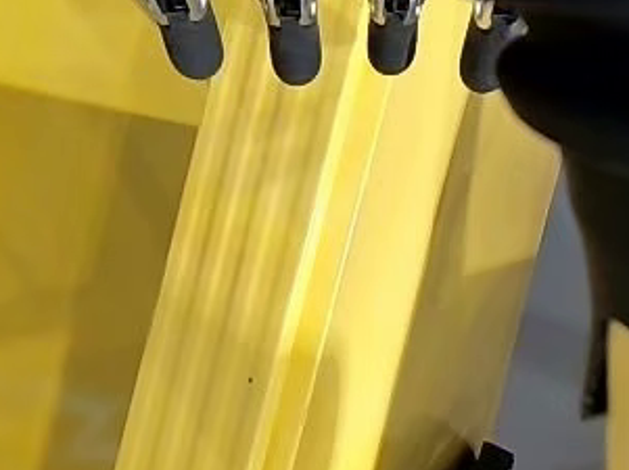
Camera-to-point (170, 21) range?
0.137 m.
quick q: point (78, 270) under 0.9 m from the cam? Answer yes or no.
Yes.
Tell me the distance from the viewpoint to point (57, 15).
0.403 m.
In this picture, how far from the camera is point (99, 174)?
0.455 m.
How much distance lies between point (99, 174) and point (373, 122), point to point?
0.343 m.
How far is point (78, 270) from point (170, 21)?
0.363 m.
